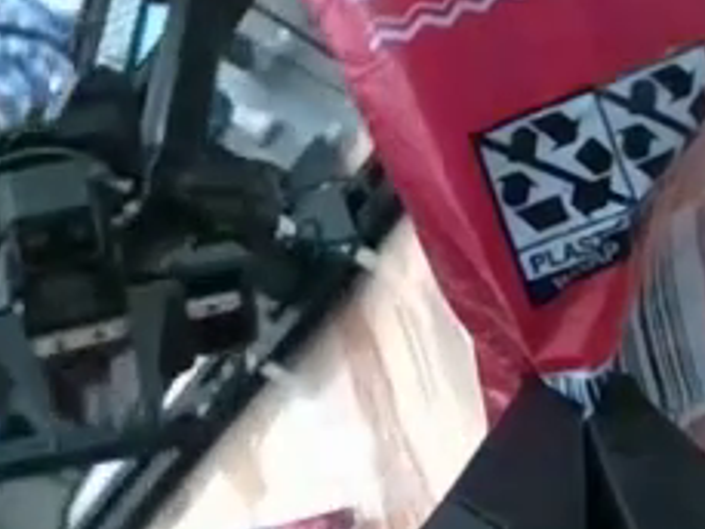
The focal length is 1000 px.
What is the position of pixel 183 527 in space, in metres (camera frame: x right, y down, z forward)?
(-0.116, 0.184, 0.716)

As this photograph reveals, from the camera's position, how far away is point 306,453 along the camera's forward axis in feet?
2.091

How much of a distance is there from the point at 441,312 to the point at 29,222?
0.238 meters

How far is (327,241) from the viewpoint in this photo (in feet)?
2.329

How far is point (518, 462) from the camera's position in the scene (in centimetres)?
8.0

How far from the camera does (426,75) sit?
0.096m

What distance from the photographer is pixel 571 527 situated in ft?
0.225

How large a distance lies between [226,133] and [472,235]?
2.134 feet

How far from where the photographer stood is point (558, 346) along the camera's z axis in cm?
10.2

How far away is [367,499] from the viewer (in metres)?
0.556

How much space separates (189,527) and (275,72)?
14.11 inches

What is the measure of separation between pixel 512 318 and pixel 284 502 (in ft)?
1.783

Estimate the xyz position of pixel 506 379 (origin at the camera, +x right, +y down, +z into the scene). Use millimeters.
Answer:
(16, 12, 103)

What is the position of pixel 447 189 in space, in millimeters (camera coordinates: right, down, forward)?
(10, -7, 99)

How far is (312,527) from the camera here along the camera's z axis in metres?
0.579

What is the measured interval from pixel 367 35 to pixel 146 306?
1.523 ft

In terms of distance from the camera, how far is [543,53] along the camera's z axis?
9.7cm
